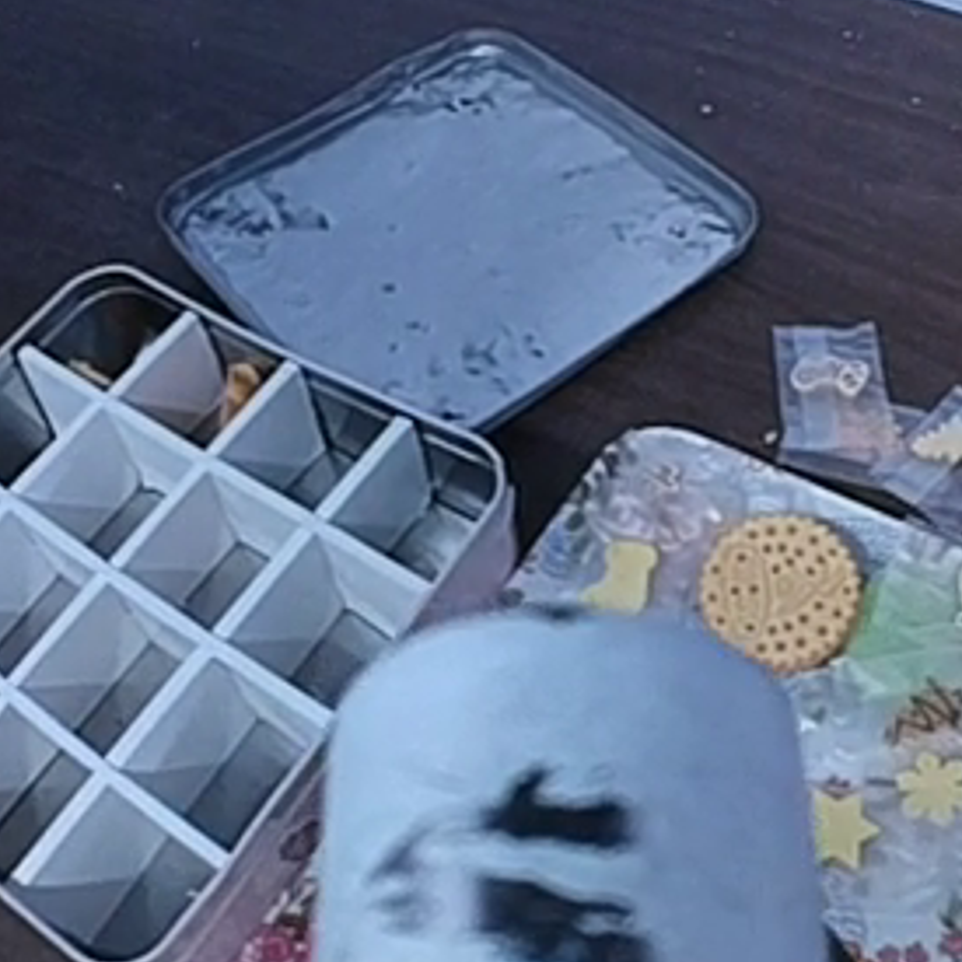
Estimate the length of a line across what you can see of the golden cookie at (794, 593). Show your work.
Physical span ≈ 4.7 cm
Edges: (711, 552), (851, 622)
Span in the image = sqrt((851 - 711)^2 + (622 - 552)^2) = 157 px
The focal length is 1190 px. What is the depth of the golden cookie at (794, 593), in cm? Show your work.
Distance from the camera = focal length * physical span / span in the image = 1190 * 4.7 / 157 = 35.6 cm
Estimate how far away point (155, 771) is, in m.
0.29
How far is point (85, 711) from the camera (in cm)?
31.3
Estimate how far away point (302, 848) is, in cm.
29.3
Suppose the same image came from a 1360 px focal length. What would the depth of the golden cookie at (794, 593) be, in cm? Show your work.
Distance from the camera = focal length * physical span / span in the image = 1360 * 4.7 / 157 = 40.7 cm
